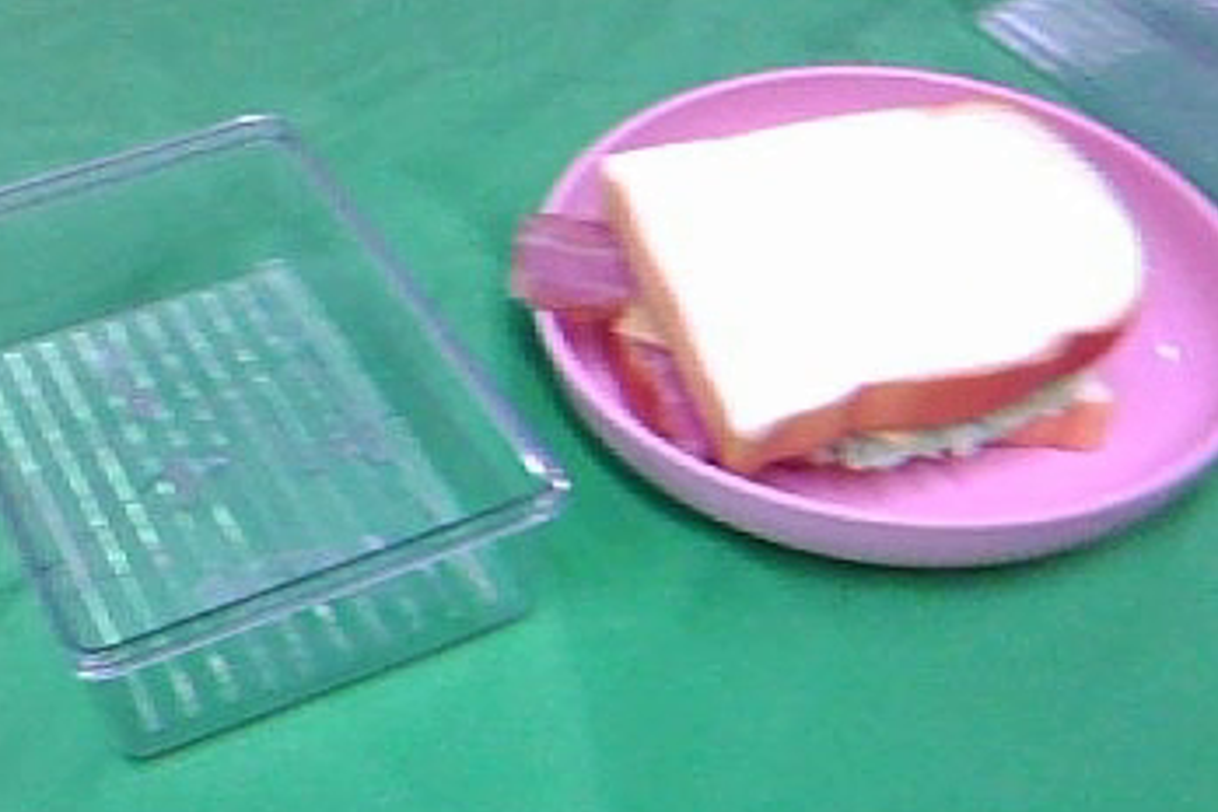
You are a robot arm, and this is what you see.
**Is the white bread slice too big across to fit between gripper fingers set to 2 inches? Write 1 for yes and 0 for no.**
1

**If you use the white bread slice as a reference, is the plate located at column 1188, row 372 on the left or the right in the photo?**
right

